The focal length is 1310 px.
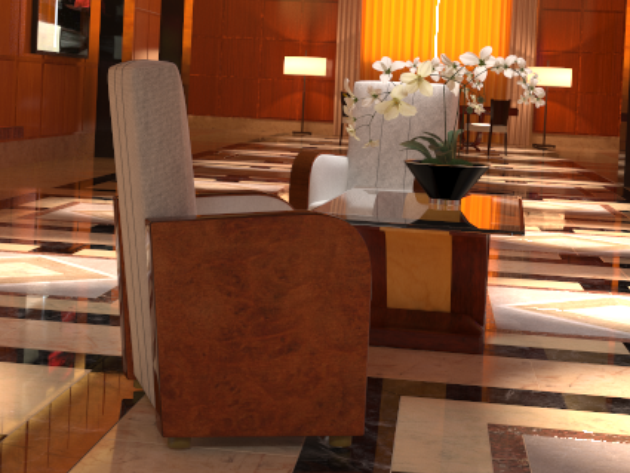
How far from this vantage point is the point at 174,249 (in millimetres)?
3191

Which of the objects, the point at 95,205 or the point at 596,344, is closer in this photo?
the point at 596,344

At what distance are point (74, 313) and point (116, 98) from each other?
1.71 metres

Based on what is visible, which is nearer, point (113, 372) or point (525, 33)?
point (113, 372)

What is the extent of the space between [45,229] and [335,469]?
4.86 meters

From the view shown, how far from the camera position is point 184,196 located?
10.8 feet

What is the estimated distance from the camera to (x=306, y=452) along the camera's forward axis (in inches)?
132

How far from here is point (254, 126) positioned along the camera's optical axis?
26.5 m

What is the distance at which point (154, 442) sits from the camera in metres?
3.36

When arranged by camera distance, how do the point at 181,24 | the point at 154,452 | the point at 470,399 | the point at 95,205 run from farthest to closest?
1. the point at 181,24
2. the point at 95,205
3. the point at 470,399
4. the point at 154,452

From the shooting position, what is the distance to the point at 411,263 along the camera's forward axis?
476 cm

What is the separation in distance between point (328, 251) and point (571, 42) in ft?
76.3

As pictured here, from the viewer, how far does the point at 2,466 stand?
307cm

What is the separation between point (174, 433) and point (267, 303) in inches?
15.3

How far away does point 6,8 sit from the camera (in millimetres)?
12105

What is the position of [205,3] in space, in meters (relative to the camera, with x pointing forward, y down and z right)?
(26.29, -4.71, -2.22)

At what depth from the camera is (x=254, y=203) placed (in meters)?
3.87

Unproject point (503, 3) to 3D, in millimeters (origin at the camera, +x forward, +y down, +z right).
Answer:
(25625, -4540, 3666)

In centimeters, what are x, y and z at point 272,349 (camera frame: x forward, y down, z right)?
(329, 28, -11)

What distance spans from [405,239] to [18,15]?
8684 millimetres

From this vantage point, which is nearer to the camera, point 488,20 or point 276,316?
point 276,316

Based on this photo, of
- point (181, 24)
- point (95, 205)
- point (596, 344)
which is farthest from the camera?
point (181, 24)

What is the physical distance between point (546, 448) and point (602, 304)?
2.63 m
